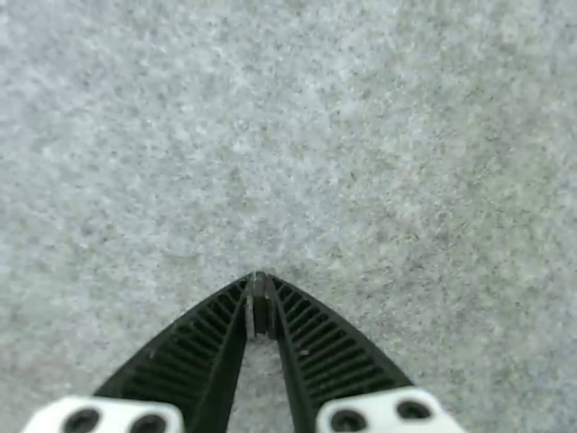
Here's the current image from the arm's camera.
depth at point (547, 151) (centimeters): 13.6
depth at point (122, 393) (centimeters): 7.9
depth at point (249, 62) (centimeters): 12.3
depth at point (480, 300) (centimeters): 13.7
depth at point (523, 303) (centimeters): 13.9
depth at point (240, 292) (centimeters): 11.5
